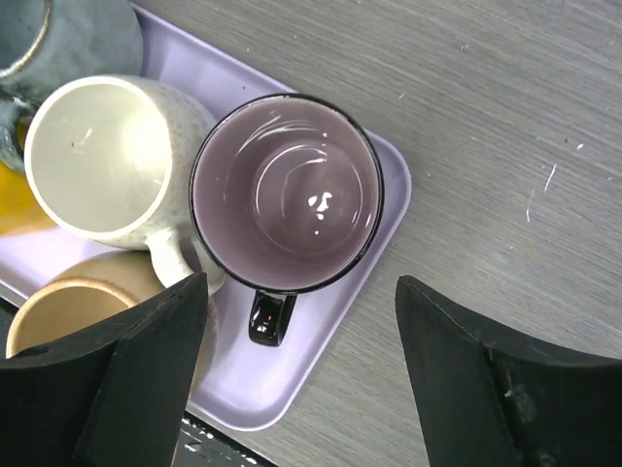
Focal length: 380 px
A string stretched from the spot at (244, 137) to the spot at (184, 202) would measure 4.4 centimetres.
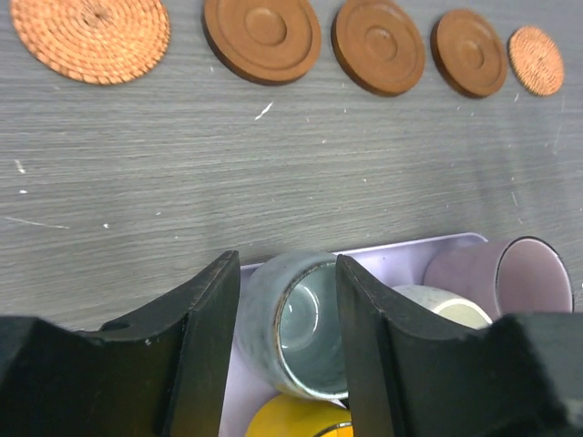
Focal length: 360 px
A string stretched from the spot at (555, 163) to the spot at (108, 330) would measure 54.7 centimetres.
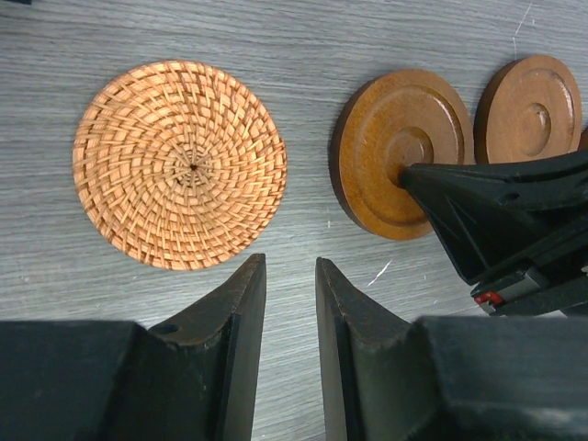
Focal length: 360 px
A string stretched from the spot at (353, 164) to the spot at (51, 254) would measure 16.7 centimetres.
